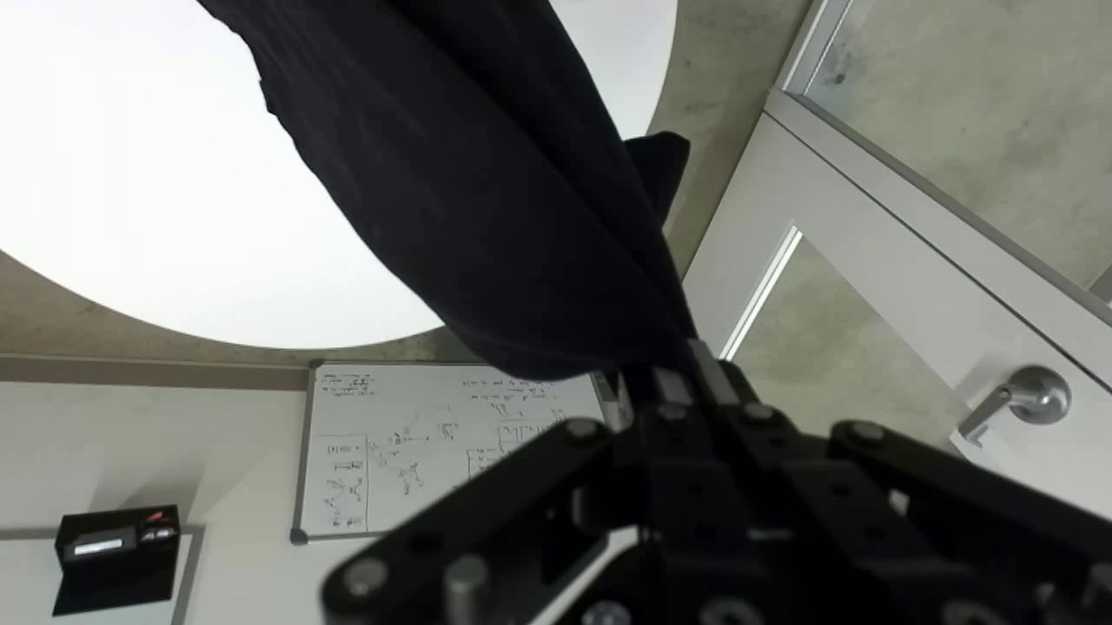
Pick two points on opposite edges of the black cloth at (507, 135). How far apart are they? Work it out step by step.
Physical span ≈ 7.6 cm
Edges: (357, 231), (592, 81)
Span in the image = √((592 - 357)² + (231 - 81)²) = 279 px
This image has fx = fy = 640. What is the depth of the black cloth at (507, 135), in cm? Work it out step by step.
Depth = focal length × physical span / span in the image = 640 × 7.6 / 279 = 17.4 cm
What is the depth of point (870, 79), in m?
1.614
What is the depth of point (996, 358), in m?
1.018
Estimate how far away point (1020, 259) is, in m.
0.999
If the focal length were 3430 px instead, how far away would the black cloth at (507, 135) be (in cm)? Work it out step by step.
Depth = focal length × physical span / span in the image = 3430 × 7.6 / 279 = 93.4 cm
